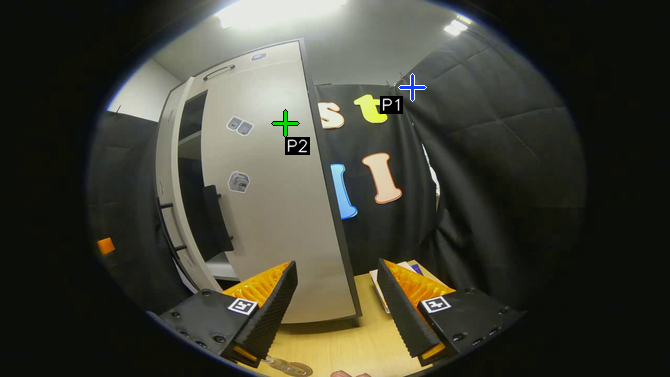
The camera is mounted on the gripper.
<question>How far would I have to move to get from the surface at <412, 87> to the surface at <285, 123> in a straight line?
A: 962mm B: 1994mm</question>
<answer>A: 962mm</answer>
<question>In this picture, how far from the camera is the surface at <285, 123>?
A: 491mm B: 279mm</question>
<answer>B: 279mm</answer>
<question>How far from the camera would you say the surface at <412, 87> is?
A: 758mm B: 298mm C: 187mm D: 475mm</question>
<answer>A: 758mm</answer>
